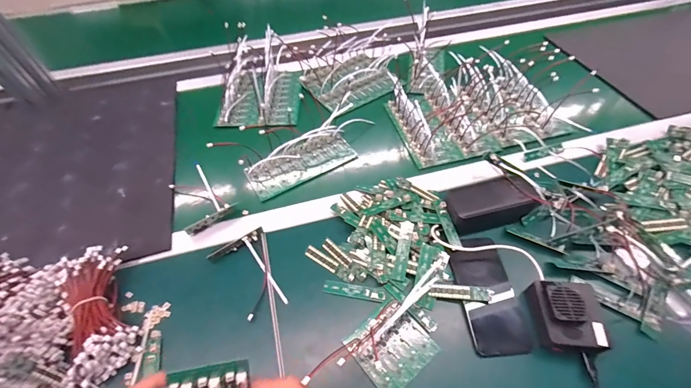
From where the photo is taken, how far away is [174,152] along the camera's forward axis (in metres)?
0.617

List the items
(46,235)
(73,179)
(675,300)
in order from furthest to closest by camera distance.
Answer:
(73,179) → (46,235) → (675,300)

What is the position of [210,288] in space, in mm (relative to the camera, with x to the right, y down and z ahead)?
(-192, 134, 451)

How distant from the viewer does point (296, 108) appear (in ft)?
2.243

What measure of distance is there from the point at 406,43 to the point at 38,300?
794 millimetres

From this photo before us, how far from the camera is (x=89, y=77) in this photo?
767 millimetres

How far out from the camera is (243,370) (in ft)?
0.937

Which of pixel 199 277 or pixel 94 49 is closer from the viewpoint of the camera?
pixel 199 277

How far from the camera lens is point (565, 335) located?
368mm

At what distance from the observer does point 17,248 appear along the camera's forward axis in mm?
488

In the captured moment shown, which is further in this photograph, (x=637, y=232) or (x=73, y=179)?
(x=73, y=179)

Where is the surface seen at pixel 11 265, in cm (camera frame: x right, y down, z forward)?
(-43.7, 9.4, 41.6)

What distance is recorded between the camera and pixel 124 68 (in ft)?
2.532

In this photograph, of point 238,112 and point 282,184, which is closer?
point 282,184

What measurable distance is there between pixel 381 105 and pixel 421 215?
29.5cm

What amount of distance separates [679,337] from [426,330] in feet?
0.985

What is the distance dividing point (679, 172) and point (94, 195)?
3.161ft

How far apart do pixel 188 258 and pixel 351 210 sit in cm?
26.0

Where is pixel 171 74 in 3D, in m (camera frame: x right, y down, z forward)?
(-0.413, -0.285, 0.758)

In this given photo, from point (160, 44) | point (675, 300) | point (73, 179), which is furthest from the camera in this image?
point (160, 44)

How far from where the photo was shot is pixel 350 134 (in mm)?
646

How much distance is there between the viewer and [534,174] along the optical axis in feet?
1.800

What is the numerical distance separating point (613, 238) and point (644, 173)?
14.9cm
